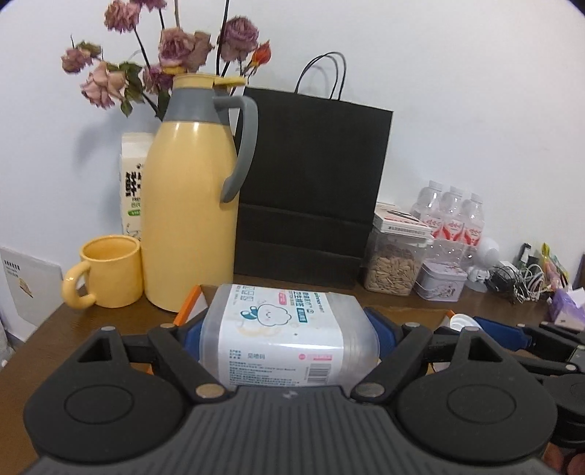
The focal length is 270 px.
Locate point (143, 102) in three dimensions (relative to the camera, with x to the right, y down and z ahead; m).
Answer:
(-0.238, -0.229, 0.351)

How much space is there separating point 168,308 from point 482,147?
0.729 meters

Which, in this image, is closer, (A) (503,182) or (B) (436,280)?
(B) (436,280)

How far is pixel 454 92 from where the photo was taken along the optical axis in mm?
470

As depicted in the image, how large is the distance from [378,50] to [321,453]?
627 mm

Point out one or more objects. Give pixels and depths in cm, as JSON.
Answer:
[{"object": "cardboard box", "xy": [188, 304], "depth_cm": 25.3}]

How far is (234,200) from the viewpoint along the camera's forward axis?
342mm

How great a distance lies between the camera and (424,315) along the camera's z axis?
0.316 m

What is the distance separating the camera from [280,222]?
46.0 centimetres

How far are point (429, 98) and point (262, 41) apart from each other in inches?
14.65

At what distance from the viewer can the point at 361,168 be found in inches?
16.72

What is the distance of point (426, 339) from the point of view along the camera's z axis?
0.283 feet

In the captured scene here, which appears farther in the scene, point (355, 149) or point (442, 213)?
point (442, 213)

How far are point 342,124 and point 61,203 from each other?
73.2 cm

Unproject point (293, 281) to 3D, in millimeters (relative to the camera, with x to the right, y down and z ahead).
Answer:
(4, 69, 492)

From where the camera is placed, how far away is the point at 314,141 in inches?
16.54

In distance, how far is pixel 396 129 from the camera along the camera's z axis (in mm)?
508

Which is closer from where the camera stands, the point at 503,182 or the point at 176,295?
the point at 176,295
